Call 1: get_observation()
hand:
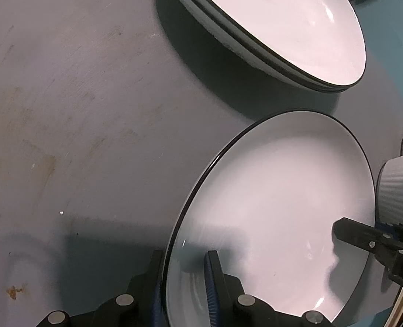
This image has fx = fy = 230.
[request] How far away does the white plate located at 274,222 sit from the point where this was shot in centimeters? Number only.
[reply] 12.5
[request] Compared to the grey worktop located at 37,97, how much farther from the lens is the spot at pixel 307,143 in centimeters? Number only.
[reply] 4.2
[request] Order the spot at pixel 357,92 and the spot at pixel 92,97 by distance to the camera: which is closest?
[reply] spot at pixel 92,97
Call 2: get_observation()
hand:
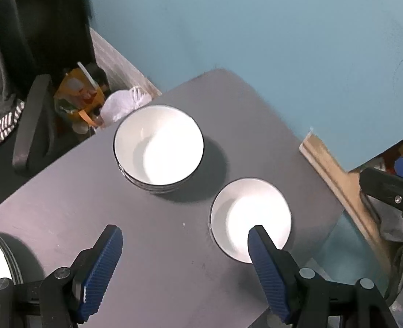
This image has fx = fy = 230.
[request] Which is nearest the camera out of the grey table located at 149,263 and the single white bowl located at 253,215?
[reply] grey table
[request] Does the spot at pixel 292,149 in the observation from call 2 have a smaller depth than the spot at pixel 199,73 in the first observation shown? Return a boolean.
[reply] False
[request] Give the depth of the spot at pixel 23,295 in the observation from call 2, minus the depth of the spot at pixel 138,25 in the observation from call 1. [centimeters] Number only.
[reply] -5.1
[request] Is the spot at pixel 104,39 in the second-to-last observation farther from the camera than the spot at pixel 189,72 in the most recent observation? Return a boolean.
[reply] False
